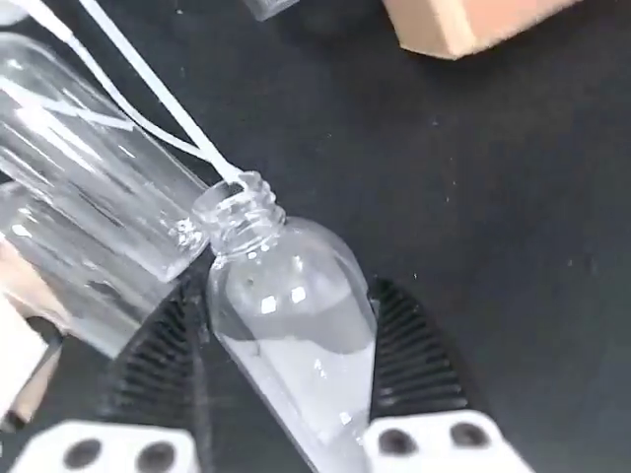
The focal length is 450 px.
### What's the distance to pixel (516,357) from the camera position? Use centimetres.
About 24.1 cm

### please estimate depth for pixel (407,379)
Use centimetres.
About 9.3 cm

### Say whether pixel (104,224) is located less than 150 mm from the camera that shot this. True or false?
False

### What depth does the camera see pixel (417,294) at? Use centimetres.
About 21.9 cm

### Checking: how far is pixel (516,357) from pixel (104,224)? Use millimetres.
About 215 mm

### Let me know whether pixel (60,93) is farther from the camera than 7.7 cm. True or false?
True

